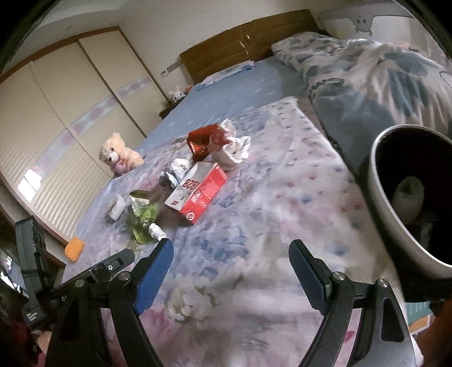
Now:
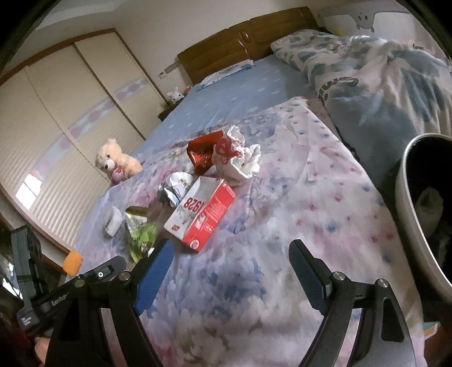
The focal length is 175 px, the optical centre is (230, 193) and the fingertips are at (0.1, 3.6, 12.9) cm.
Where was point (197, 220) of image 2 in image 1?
[193, 195]
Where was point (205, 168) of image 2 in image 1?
[202, 156]
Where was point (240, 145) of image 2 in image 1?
[231, 135]
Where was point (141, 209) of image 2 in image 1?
[144, 193]
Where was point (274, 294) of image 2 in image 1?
[255, 253]
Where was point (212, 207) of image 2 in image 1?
[206, 185]
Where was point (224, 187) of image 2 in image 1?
[217, 169]
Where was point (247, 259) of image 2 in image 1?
[233, 227]
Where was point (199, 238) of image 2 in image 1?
[194, 210]
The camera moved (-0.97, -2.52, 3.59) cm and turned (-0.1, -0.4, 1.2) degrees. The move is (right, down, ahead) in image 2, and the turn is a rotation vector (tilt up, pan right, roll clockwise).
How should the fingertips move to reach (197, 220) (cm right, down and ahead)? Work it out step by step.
In image 1: (193, 195)
Lens distortion: small
Corrected for the turn = (193, 195) rotated by (0.1, 0.4, -1.2) degrees = (194, 195)
Shift in y = 195 - 220 = -25 px
Pixels from centre = 195 - 193 = 2 px
Depth = (focal length * move down - pixels from centre * move ahead) / shift = (175 * (-2.52) - 2 * 3.59) / (-25) = (-441 - 7.18) / (-25) = -448.18 / (-25) = 17.9 cm
Right of the camera = (x - centre x) * depth / focal length = (197 - 230) * 17.9 / 175 = -3.4 cm
Down from the camera = (y - centre y) * depth / focal length = (220 - 193) * 17.9 / 175 = 2.8 cm
From the fingertips = (right, down, depth) - fingertips = (-3.4, 2.8, 17.9) - (0.1, 3.6, 12.9) = (-3.5, -0.8, 5.0) cm
Would the fingertips close on that exact spot? no
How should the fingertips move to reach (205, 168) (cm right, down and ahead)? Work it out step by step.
In image 1: (202, 156)
Lens distortion: small
Corrected for the turn = (202, 156) rotated by (0.1, 0.4, -1.2) degrees = (202, 156)
Shift in y = 156 - 168 = -12 px
Pixels from centre = 156 - 193 = -37 px
Depth = (focal length * move down - pixels from centre * move ahead) / shift = (175 * (-2.52) - (-37) * 3.59) / (-12) = (-441 - (-132.83)) / (-12) = -308.17 / (-12) = 25.7 cm
Right of the camera = (x - centre x) * depth / focal length = (205 - 230) * 25.7 / 175 = -3.7 cm
Down from the camera = (y - centre y) * depth / focal length = (168 - 193) * 25.7 / 175 = -3.7 cm
From the fingertips = (right, down, depth) - fingertips = (-3.7, -3.7, 25.7) - (0.1, 3.6, 12.9) = (-3.8, -7.3, 12.8) cm
Would the fingertips close on that exact spot? no
